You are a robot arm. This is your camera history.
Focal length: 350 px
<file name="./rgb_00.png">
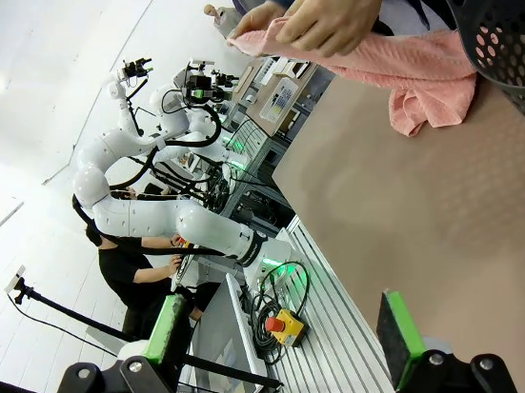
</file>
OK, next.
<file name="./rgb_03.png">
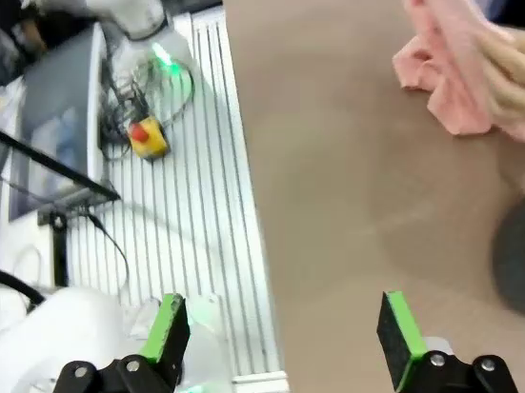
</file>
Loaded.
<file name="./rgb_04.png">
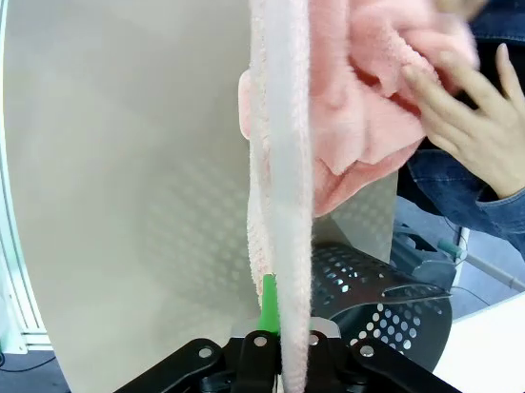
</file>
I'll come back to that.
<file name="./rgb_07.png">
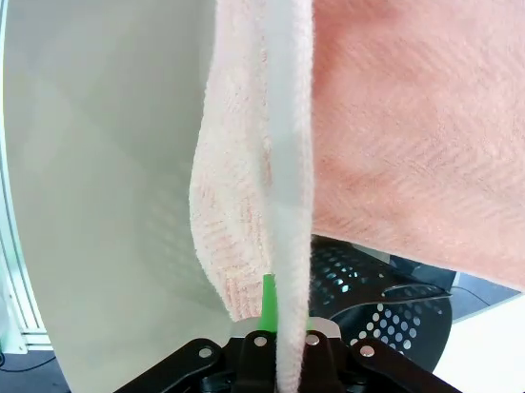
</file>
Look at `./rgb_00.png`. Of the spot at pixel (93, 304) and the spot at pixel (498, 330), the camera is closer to the spot at pixel (498, 330).
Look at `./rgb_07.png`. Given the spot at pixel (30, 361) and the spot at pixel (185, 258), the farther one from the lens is the spot at pixel (30, 361).
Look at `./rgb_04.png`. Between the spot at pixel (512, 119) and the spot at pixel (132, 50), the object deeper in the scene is the spot at pixel (132, 50).
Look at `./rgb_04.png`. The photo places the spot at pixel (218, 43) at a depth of 42.6 cm.
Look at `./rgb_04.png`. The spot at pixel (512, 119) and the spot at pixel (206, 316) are 48.9 cm apart.
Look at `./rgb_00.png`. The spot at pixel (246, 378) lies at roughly 73.8 cm from the camera.
